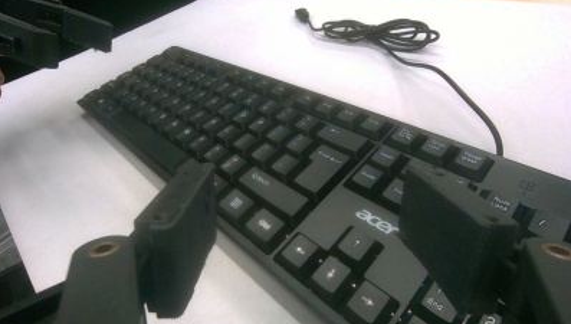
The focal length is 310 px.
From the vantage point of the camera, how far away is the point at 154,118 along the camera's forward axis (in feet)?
0.848

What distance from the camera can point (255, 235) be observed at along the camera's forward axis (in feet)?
0.530

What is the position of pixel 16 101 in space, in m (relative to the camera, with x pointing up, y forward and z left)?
(0.074, 0.374, 0.330)

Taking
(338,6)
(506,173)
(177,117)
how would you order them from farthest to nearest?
(338,6) > (177,117) > (506,173)

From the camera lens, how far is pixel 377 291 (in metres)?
0.132

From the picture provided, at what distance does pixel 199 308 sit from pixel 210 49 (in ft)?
1.066

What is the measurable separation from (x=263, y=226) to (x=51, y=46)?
18.0cm

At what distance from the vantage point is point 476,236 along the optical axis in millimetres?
64

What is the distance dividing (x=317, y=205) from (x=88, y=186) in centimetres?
18.5

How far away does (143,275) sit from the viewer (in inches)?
2.60

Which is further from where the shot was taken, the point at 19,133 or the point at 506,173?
the point at 19,133

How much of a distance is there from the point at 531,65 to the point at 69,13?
0.379 meters

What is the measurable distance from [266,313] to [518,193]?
0.443 ft

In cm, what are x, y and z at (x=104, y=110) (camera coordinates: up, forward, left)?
(4.9, 28.9, 17.0)

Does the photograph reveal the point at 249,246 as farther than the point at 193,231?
Yes

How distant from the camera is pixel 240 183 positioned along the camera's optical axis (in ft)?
0.621

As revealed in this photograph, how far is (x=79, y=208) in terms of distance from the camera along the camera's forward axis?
0.739ft

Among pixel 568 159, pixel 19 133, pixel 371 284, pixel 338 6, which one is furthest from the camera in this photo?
pixel 338 6

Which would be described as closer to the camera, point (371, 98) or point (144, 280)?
point (144, 280)

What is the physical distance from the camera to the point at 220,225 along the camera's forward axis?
176 millimetres

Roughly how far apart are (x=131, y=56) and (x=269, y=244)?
0.380 m

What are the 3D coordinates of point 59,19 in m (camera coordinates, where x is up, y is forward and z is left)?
(0.118, 0.253, 0.186)

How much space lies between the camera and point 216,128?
0.760ft
